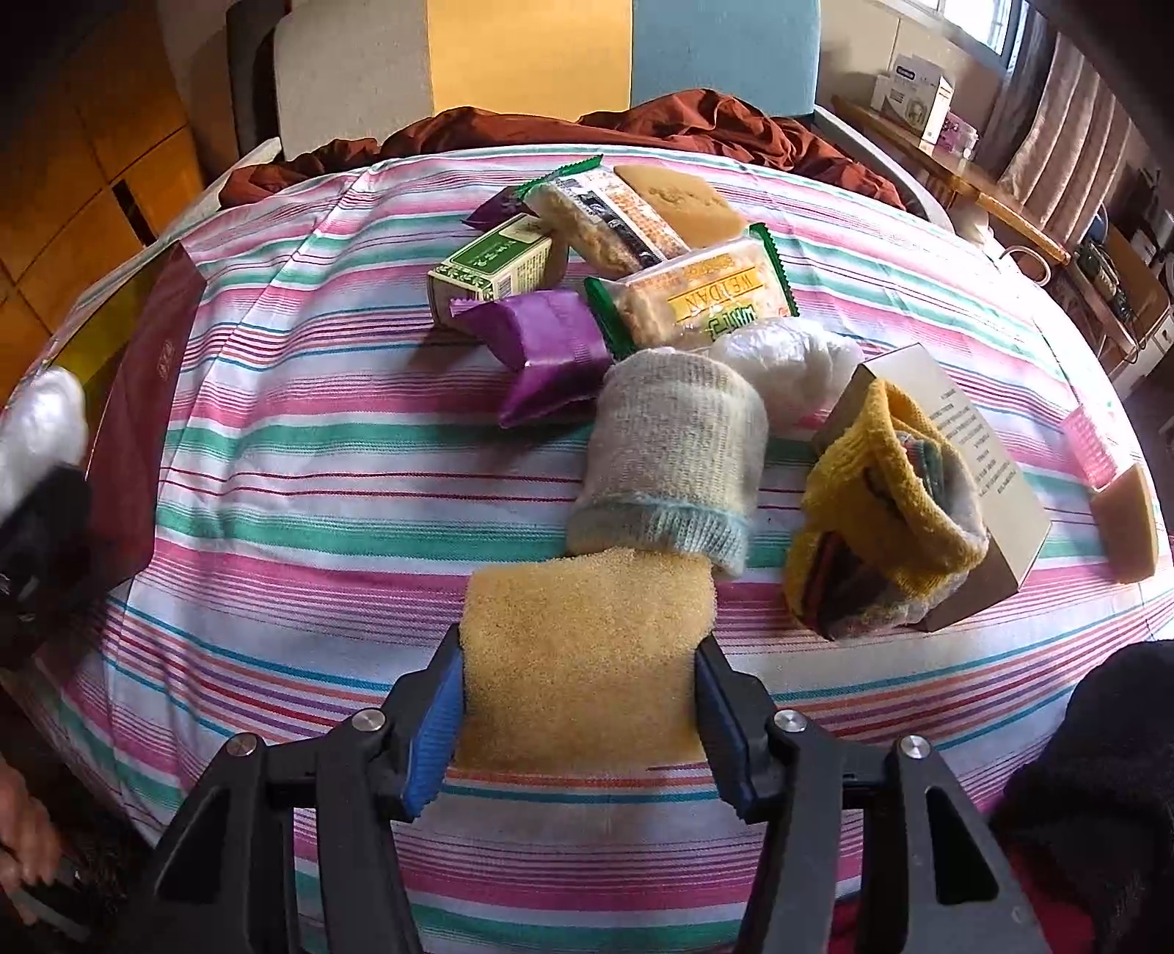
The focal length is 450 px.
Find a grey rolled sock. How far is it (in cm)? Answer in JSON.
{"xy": [668, 463], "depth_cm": 11.6}
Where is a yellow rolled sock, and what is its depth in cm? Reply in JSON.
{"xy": [888, 514], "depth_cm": 9.9}
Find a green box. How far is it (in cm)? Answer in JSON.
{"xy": [500, 268], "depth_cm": 17.2}
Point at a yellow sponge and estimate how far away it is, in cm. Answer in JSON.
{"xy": [588, 654], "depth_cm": 10.0}
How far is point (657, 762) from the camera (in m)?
0.094
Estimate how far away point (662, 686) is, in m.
0.097
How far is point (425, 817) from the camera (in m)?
0.108
